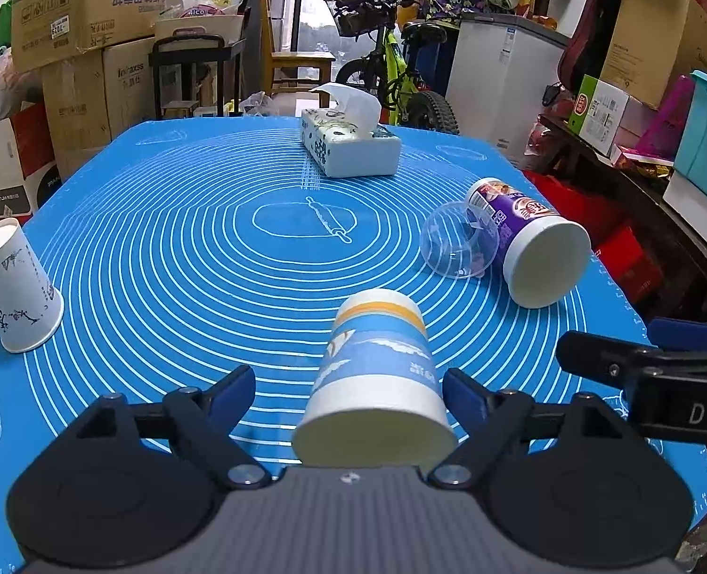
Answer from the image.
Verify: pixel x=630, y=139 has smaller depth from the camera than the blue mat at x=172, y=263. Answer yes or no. no
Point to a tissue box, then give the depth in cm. x=351, y=146, 36.2 centimetres
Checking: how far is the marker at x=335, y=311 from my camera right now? not in this picture
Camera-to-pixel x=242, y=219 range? 30.5 centimetres
